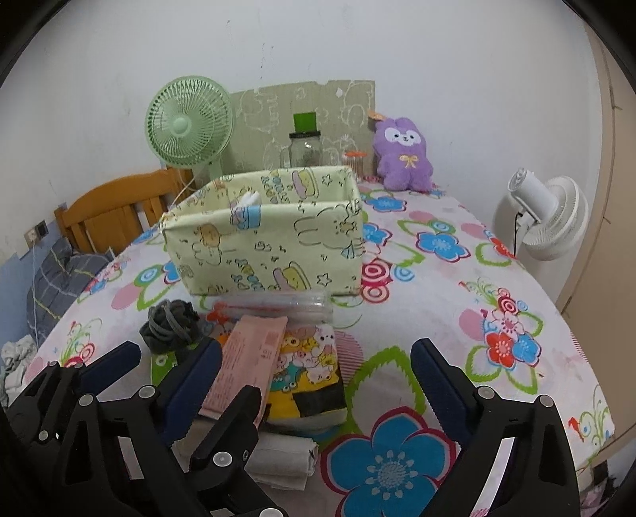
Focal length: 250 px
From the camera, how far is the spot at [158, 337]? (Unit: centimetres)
17.5 centimeters
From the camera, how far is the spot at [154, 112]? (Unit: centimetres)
36.1 centimeters
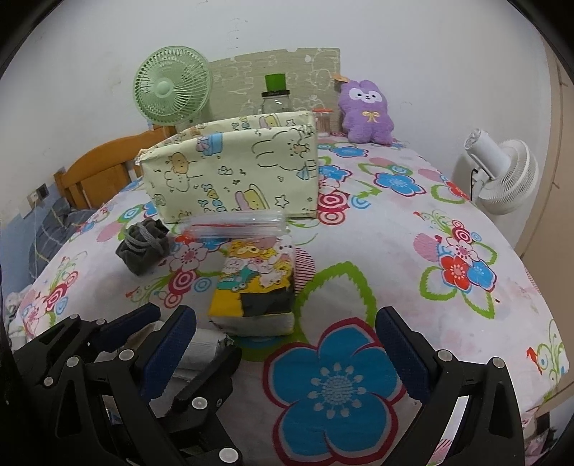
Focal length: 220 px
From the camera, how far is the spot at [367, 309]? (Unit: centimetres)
14.1 centimeters
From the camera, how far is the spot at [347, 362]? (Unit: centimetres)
11.3 centimeters
